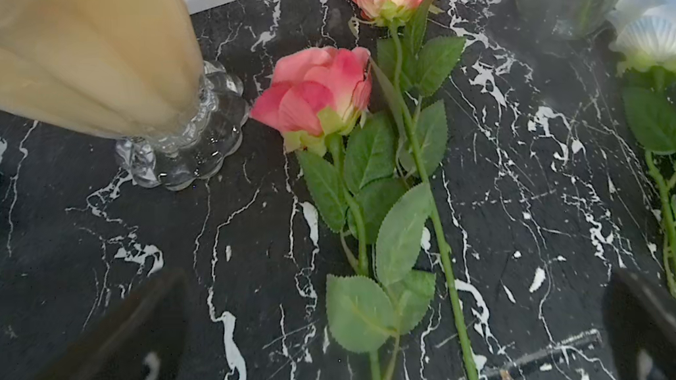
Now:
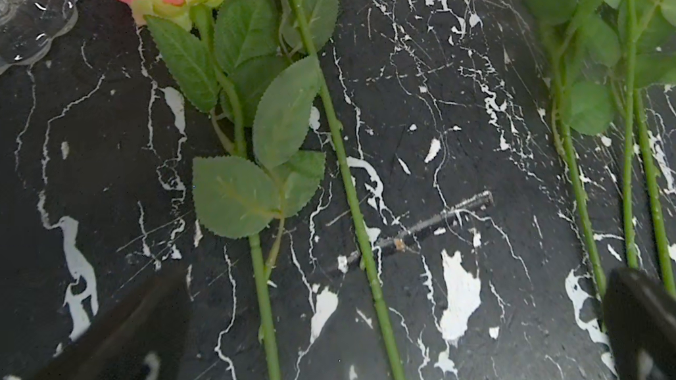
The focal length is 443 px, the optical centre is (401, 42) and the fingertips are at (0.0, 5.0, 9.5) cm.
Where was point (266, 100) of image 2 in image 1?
[386, 224]
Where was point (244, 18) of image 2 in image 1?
[368, 143]
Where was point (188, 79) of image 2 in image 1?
[324, 203]
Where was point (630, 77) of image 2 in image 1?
out of view
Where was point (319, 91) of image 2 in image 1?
[430, 214]
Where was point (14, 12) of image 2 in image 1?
[199, 136]
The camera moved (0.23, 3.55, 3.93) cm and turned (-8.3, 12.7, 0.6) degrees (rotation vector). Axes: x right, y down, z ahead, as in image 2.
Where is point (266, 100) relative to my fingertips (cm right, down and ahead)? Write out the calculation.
Match in image 1: (386, 224)
Lens distortion: small, but non-square pixels can throw off triangulation
Depth ≈ 23.0 cm
Right of the camera ≈ -7.0 cm
Down from the camera ≈ 2.8 cm
From the fingertips = (right, down, depth) - fingertips = (-7.0, 2.8, 23.0) - (0.0, 5.0, 9.5) = (-7.0, -2.2, 13.5) cm
If I closed now, would that point be between the fingertips? no
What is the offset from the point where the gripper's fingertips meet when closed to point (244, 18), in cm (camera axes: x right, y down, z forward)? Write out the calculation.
Match in image 1: (368, 143)
Lens distortion: small, but non-square pixels can throw off triangulation
Depth ≈ 26.2 cm
Right of the camera = (x - centre x) × depth / focal length = (244 - 401) × 26.2 / 443 = -9.3 cm
Down from the camera = (y - centre y) × depth / focal length = (18 - 42) × 26.2 / 443 = -1.4 cm
From the fingertips = (right, down, depth) - fingertips = (-9.3, -1.4, 26.2) - (0.0, 5.0, 9.5) = (-9.3, -6.4, 16.7) cm
If I closed now, would that point be between the fingertips? no
